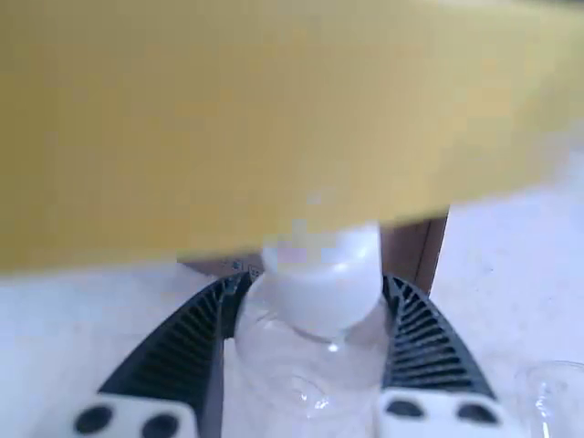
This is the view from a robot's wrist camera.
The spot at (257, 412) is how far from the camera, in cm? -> Around 22.1cm.
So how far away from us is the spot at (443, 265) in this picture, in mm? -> Maybe 309mm.
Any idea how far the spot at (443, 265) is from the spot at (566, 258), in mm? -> ~106mm
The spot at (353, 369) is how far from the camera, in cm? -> The depth is 11.2cm.
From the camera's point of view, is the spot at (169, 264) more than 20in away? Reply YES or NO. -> NO
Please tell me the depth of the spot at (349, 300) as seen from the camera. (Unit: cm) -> The spot at (349, 300) sits about 9.9cm away.
